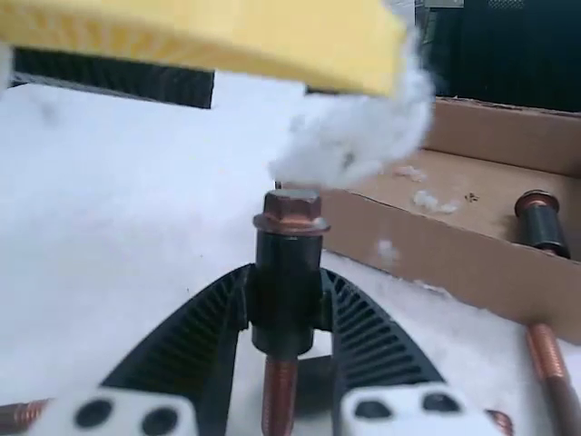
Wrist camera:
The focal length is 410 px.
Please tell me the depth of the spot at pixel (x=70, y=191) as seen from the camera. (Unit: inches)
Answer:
The depth is 12.7 in.
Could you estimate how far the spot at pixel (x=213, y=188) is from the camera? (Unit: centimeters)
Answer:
31.7 cm.
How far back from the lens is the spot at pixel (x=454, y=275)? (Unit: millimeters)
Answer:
Roughly 181 mm.
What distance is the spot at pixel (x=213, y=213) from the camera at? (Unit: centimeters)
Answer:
28.7 cm or so.
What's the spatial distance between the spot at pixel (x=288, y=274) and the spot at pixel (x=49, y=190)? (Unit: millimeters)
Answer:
Estimated: 287 mm.
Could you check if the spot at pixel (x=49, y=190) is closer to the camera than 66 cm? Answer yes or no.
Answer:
yes
